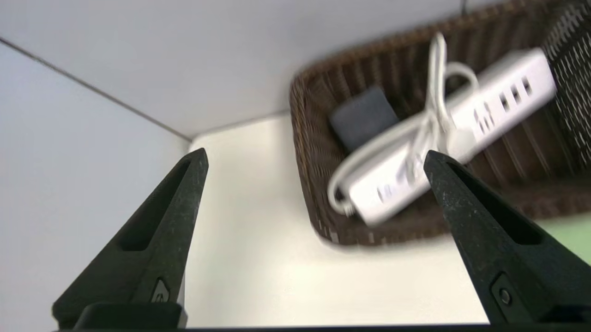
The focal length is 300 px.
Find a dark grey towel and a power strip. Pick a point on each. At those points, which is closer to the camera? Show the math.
Dark grey towel: at (362, 115), depth ~ 32.0 cm
Power strip: at (461, 133), depth ~ 28.1 cm
Depths: 28.1 < 32.0
Closer: power strip
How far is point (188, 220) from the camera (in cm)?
10.2
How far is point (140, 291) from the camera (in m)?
0.07
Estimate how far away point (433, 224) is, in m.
0.25
